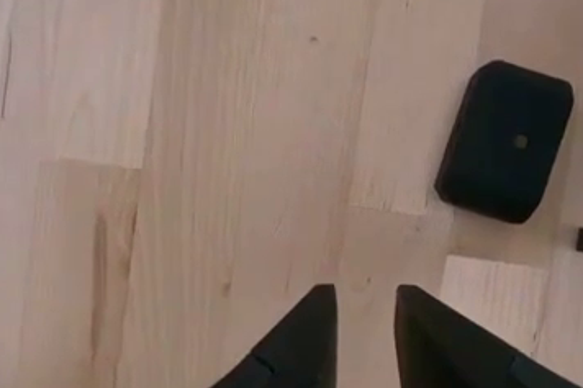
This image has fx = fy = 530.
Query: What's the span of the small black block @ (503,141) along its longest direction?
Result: 6.2 cm.
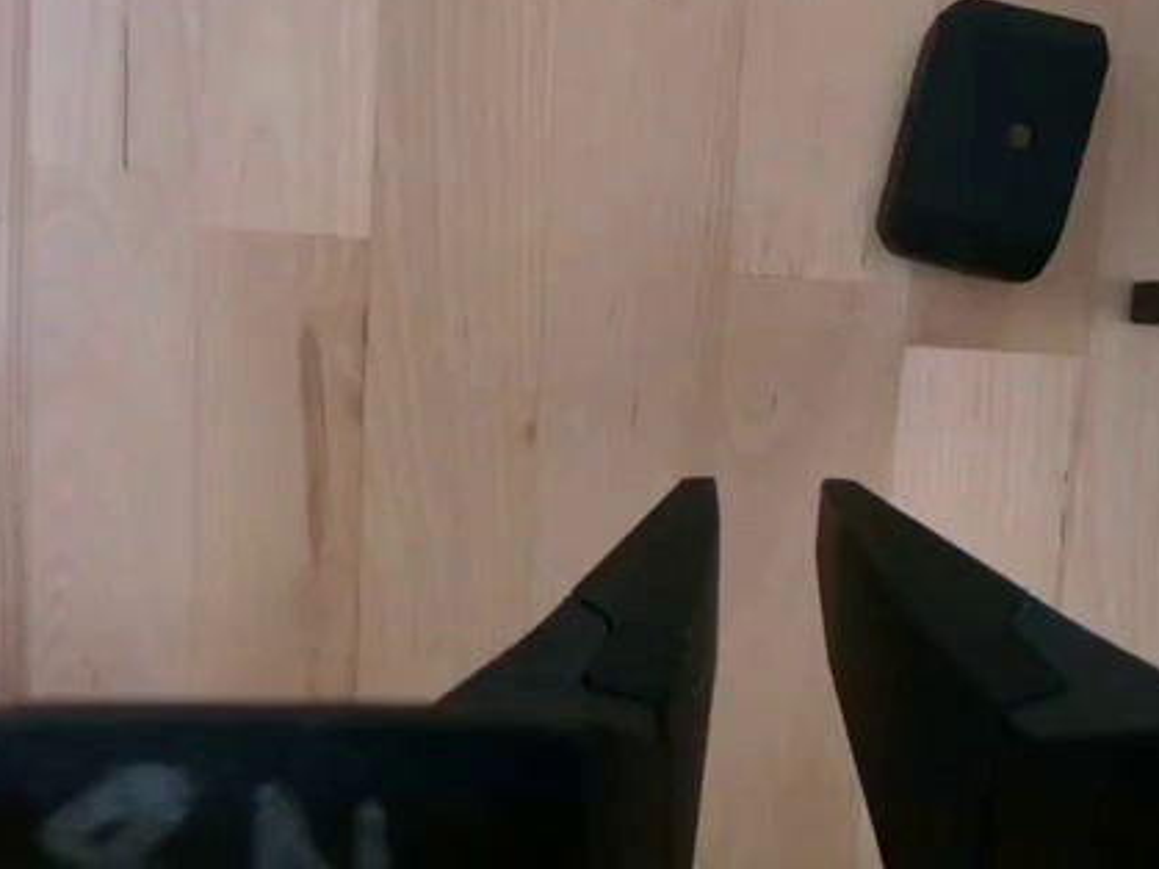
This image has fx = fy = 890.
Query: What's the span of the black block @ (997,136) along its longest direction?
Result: 6.2 cm.
